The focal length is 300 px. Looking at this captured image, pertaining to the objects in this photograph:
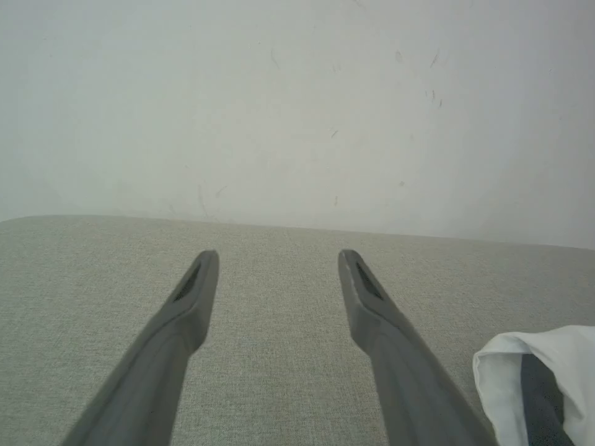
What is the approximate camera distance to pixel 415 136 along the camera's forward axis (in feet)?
1.91

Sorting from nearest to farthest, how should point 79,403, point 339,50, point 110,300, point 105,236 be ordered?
point 79,403 < point 110,300 < point 105,236 < point 339,50

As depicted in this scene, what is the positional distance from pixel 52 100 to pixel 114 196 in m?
0.19

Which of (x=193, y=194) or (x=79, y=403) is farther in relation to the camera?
(x=193, y=194)

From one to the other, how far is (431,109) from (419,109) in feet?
0.07

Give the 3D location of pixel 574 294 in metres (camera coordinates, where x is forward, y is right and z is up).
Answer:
(0.375, 0.350, -0.090)

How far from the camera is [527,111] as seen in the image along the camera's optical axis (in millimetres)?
579

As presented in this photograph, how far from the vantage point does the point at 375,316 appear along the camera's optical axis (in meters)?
0.08

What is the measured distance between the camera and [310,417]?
0.19 metres

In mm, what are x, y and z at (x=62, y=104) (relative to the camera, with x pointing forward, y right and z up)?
(501, -400, 202)

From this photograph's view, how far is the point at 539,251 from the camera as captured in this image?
1.619 feet

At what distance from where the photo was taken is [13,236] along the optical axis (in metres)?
0.37

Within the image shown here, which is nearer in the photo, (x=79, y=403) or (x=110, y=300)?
(x=79, y=403)

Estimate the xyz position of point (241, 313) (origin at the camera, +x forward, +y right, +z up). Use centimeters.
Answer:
(27.2, -5.1, -8.2)

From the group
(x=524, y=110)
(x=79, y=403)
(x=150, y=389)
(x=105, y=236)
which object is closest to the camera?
(x=150, y=389)

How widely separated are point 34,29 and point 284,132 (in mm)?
421

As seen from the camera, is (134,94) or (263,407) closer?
(263,407)

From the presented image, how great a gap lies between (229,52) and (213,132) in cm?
13.0

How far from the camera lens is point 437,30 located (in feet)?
1.65

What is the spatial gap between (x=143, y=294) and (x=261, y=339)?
125 millimetres

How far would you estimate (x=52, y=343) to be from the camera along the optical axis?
0.22 meters

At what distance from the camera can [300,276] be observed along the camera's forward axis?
0.34 meters

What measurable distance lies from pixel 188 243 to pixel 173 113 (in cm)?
27.0
